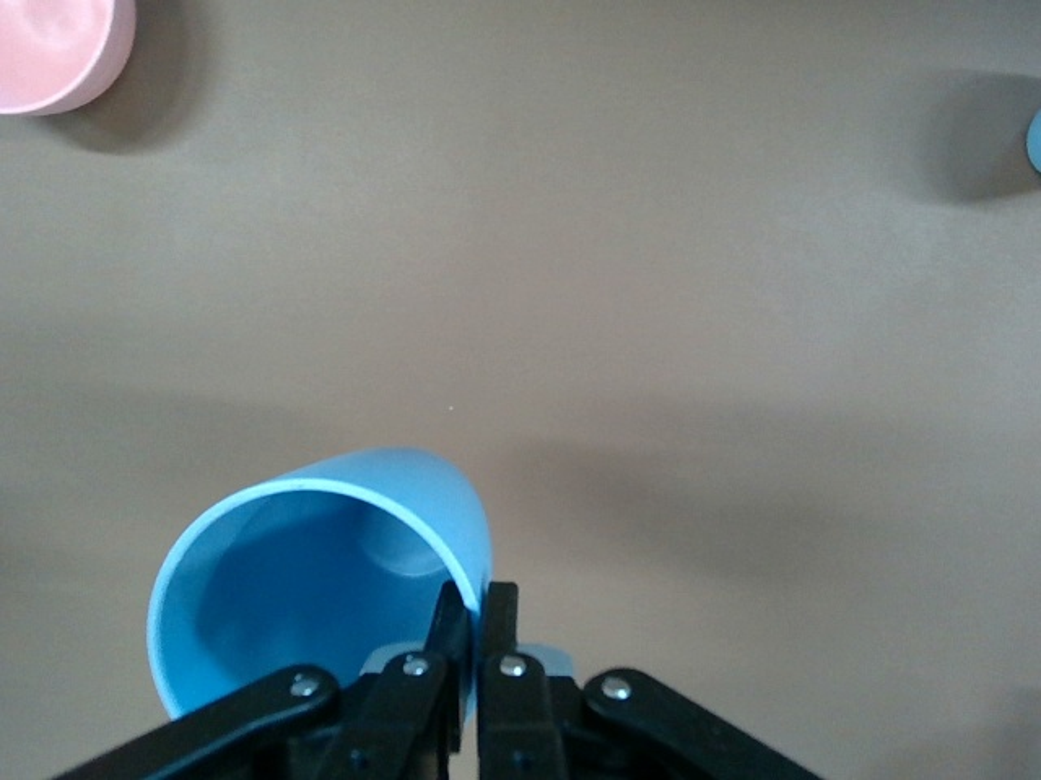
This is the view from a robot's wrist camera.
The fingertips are 26.6 cm off the tabletop.
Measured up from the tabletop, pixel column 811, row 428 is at 0.0 cm.
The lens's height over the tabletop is 41.5 cm.
